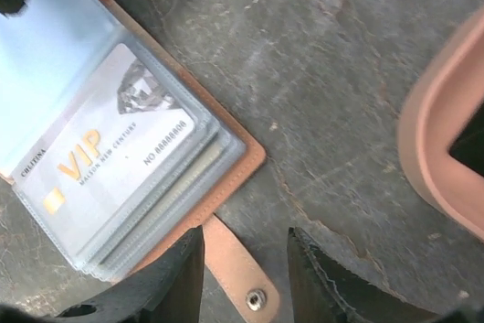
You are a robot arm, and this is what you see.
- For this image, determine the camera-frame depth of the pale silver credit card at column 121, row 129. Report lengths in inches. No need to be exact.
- Around 7 in.
